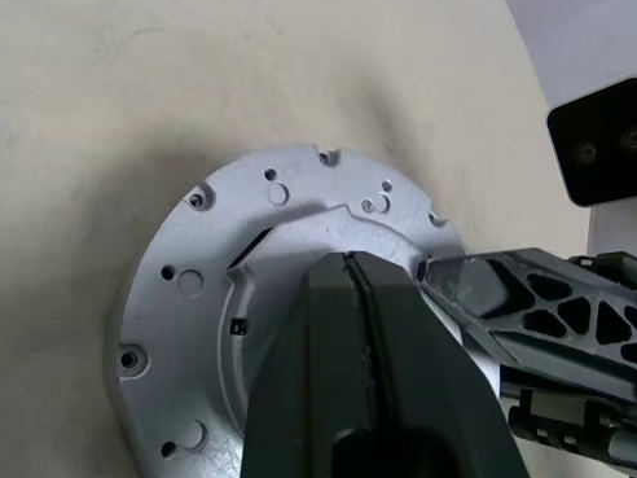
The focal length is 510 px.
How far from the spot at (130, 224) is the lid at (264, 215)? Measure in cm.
Around 3.9 cm

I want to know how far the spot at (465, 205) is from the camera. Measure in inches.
Around 11.1 in

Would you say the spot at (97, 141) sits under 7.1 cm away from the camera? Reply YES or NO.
NO

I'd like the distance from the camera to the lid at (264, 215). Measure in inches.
Around 4.6 in

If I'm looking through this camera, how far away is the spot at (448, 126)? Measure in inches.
Around 11.8 in

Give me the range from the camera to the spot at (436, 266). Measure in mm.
Around 127 mm

